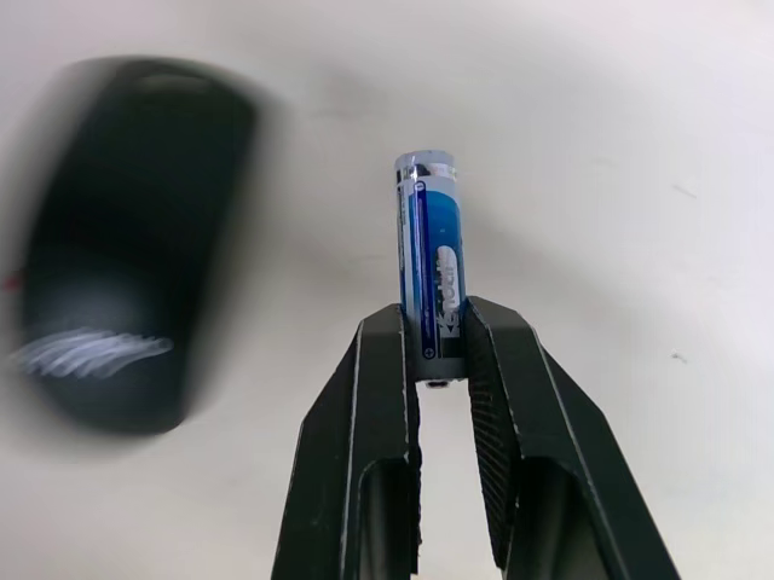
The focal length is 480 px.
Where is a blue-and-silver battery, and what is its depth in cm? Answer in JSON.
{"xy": [428, 208], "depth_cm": 9.4}
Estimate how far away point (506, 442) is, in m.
0.062
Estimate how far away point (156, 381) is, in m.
0.113
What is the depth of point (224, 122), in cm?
13.9
